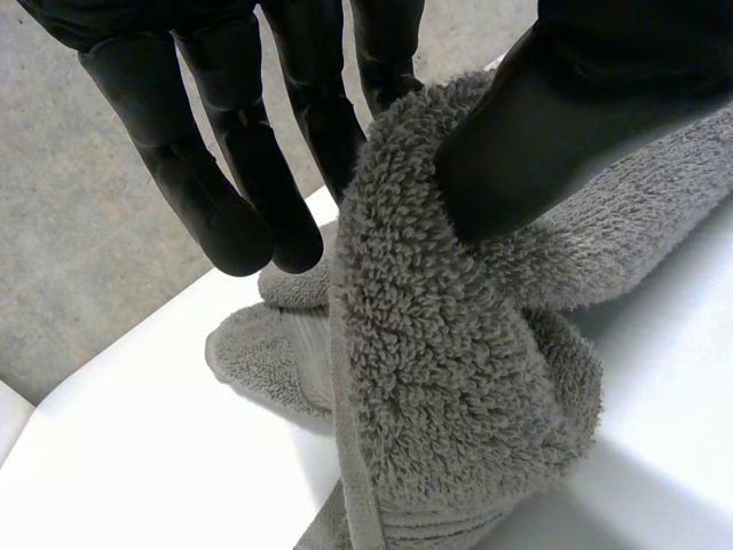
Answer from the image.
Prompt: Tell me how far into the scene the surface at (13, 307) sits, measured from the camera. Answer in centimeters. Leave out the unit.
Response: 59.7

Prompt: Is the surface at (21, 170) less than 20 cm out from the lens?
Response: No.

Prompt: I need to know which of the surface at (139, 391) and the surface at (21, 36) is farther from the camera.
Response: surface at (21, 36)

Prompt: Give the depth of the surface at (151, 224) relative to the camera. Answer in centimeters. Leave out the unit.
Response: 64.0

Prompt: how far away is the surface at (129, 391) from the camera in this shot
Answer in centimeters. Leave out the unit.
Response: 47.8

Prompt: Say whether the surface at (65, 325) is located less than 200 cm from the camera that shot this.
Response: Yes.

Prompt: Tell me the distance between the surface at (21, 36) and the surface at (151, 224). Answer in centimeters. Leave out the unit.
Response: 26.1

